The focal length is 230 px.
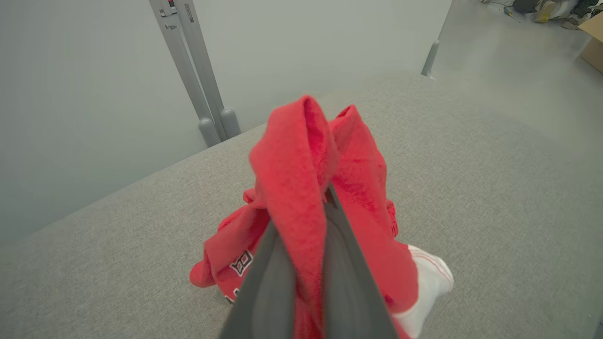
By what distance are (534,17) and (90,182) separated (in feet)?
13.162

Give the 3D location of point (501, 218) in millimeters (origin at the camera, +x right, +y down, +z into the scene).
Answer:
(259, 73, 286)

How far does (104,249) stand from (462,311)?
39.1 cm

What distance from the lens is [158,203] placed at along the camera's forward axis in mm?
303

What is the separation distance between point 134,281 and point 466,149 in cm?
48.3

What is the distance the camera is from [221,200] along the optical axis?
0.300 m

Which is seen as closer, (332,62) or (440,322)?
(440,322)

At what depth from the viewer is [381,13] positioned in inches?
30.53

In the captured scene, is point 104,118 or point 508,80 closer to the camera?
point 104,118

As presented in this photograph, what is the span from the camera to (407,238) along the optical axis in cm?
26.3

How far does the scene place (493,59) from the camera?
1.978 metres

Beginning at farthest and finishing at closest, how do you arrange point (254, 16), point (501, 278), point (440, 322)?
point (254, 16)
point (501, 278)
point (440, 322)

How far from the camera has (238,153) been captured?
37.2 cm

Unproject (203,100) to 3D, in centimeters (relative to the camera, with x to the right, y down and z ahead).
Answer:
(-25.4, -16.1, 59.8)

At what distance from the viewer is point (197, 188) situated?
1.051 ft

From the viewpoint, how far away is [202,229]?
27.1 cm

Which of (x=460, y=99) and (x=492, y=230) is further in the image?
(x=460, y=99)

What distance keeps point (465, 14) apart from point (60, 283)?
387.3 cm

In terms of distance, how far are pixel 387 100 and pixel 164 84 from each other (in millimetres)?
490

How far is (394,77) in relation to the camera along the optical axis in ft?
1.785

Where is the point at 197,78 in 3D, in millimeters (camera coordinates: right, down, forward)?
(-254, -204, 559)

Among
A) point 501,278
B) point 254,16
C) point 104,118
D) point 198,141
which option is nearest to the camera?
point 501,278

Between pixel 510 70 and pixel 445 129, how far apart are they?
7.256 feet
